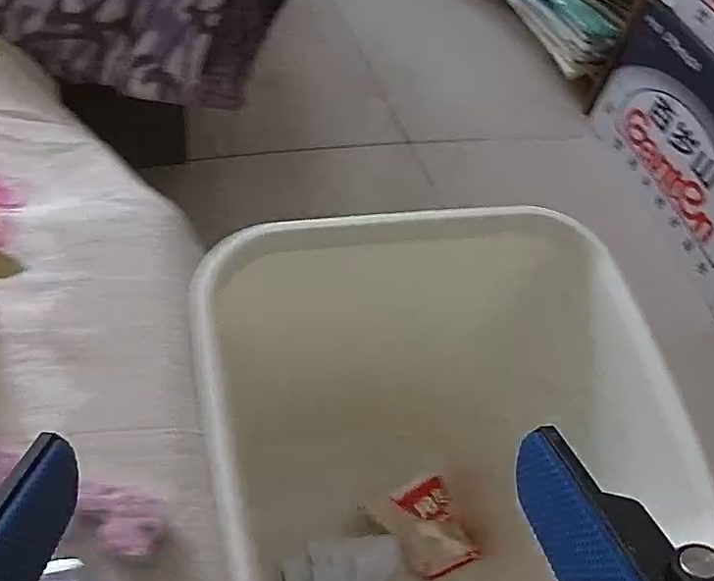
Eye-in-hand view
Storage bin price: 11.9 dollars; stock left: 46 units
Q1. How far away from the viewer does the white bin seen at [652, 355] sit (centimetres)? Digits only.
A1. 28.5

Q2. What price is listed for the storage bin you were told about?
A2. 11.9 dollars

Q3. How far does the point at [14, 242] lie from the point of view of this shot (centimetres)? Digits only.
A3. 24.7

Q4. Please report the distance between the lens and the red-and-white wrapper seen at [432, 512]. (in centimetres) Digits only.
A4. 43.7

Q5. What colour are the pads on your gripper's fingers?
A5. Blue

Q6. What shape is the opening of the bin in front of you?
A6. It is roughly rectangular with rounded corners.

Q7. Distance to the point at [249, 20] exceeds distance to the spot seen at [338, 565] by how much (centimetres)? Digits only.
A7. 9.3

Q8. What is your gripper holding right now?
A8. Nothing

